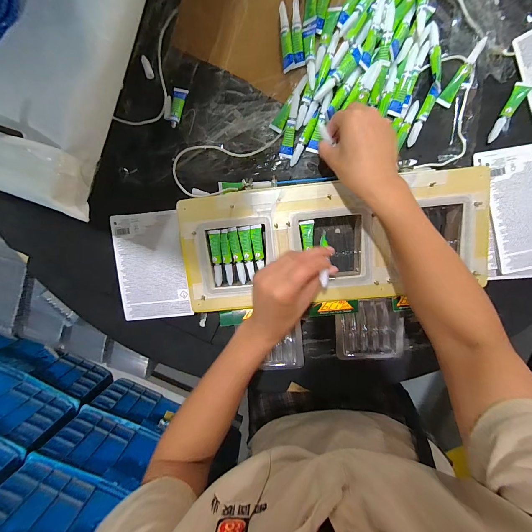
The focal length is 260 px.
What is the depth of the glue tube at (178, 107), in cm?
38.2
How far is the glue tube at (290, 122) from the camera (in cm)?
37.3
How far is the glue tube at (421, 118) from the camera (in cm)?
36.8
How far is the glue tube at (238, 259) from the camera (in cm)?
38.7
